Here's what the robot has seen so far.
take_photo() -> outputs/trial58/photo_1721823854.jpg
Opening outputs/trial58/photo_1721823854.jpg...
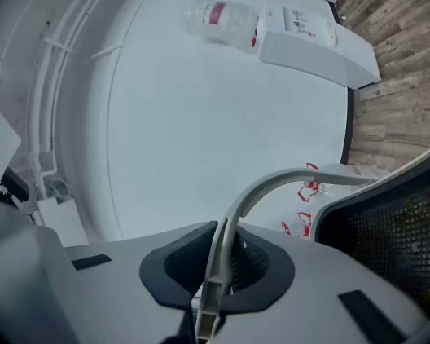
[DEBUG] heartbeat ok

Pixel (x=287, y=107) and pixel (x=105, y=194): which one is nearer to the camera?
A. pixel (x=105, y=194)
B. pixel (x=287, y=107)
B
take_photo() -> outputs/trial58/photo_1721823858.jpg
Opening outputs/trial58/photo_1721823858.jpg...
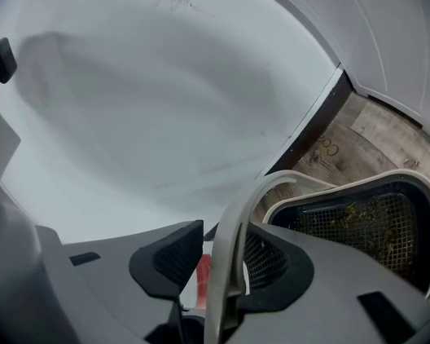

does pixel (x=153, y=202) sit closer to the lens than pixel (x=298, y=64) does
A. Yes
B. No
B
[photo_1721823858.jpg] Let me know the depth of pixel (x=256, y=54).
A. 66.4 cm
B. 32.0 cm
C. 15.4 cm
C
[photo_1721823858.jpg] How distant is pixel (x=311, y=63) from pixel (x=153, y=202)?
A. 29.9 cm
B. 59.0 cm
B
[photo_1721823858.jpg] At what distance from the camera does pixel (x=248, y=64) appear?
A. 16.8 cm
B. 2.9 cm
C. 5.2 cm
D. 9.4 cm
A
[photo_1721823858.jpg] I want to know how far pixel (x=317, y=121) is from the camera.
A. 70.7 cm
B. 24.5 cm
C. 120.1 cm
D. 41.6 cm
B
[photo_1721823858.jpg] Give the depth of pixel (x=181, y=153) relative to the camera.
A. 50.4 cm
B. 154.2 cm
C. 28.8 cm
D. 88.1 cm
C
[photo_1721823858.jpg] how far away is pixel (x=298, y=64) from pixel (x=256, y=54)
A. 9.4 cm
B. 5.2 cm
A
